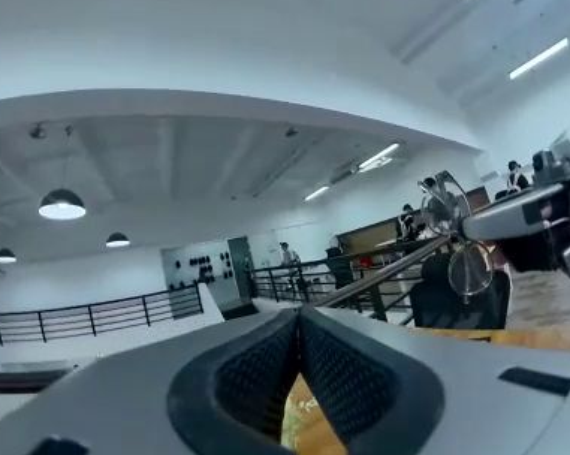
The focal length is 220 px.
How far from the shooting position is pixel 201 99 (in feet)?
3.75

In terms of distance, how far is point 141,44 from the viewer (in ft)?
3.13

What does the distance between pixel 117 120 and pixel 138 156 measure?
114.8cm

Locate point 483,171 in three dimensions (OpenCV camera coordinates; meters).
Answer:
(4.731, -1.221, 4.189)

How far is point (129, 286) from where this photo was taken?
226.07 inches

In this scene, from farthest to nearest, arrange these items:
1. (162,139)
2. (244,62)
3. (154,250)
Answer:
(154,250) > (162,139) > (244,62)

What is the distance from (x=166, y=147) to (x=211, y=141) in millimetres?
890

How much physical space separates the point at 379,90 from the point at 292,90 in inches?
51.66

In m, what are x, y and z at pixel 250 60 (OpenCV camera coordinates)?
(-0.249, -1.154, 1.316)

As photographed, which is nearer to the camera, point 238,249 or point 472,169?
point 472,169

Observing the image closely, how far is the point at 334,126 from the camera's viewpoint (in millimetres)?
1842

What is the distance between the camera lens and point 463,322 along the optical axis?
97.5 cm

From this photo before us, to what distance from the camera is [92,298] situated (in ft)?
16.92

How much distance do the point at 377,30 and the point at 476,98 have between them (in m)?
3.71

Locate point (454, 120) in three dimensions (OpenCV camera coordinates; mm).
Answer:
(3261, -1990, 3411)

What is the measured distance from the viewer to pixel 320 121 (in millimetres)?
1721

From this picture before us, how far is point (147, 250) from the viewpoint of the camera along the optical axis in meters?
6.10

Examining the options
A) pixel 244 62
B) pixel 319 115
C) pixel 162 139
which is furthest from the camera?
pixel 162 139

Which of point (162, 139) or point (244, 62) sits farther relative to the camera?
point (162, 139)

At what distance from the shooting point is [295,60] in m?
1.55

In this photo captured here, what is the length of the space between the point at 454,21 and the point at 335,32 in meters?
1.90

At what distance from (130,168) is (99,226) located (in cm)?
244.3
